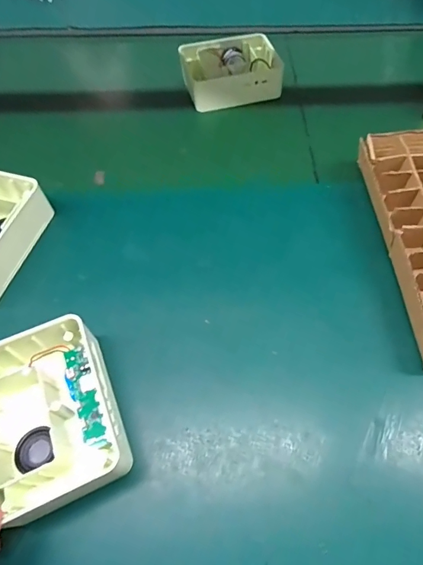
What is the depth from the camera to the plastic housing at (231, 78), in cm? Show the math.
Edge pixels: (184, 81), (283, 62)
Physical span across the line of sight ≈ 15.7 cm
Span in pixels = √((283 - 184)² + (81 - 62)²) = 101 px
Focal length ≈ 400 px
Depth = focal length × physical span / span in pixels = 400 × 15.7 / 101 = 62.2 cm
